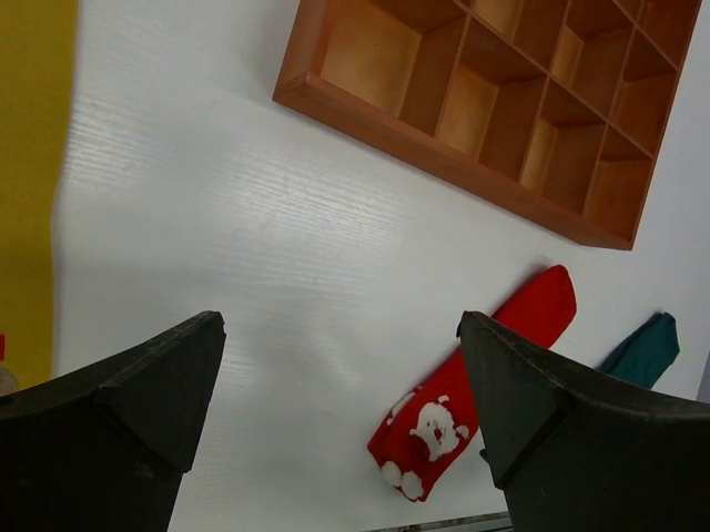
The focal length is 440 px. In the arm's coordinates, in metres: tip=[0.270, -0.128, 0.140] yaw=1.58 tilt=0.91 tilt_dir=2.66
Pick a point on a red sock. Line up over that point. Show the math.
Red sock: pixel (429, 427)
Spot straight below the gripper: (234, 276)
Gap right in the picture ≈ 0.151 m
Gap up in the picture ≈ -0.134 m
Picture right, in the arm's axes = (cos(yaw), sin(yaw)) = (cos(1.58), sin(1.58)) = (-0.009, 1.000)
Picture up, in the arm's axes = (-sin(yaw), cos(yaw)) = (-1.000, -0.009)
Move = gap right × picture right + gap up × picture up = 0.151 × (-0.009, 1.000) + (-0.134) × (-1.000, -0.009) = (0.133, 0.152) m
New position = tip + move = (0.270, -0.128) + (0.133, 0.152) = (0.403, 0.024) m
Length of the move = √(0.133² + 0.152²) = 0.202 m
Lined up before moving (within 0.02 m)? 0.202 ≥ 0.02, so no
